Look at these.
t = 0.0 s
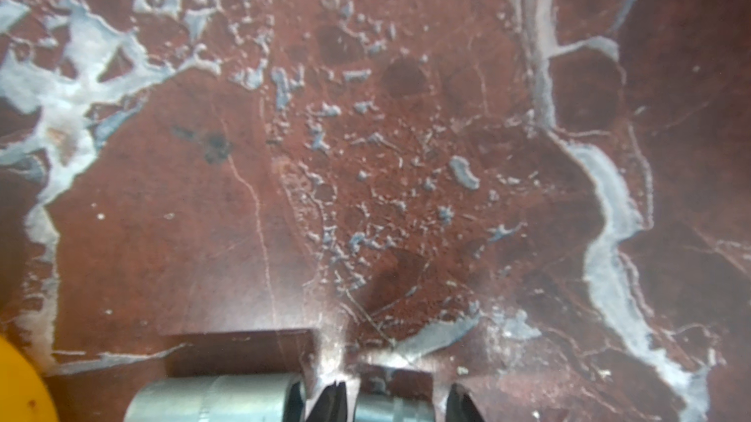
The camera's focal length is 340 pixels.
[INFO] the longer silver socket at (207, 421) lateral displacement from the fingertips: 5 centimetres to the left.
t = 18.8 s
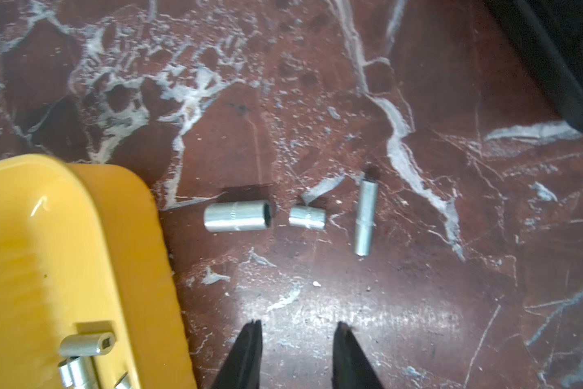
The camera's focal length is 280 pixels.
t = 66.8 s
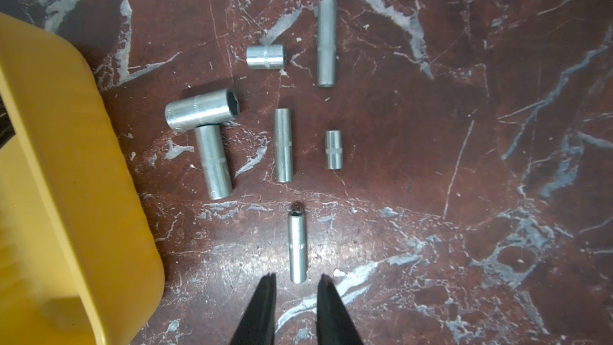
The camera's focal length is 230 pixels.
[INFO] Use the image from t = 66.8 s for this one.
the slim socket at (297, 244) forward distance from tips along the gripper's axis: 6 centimetres.
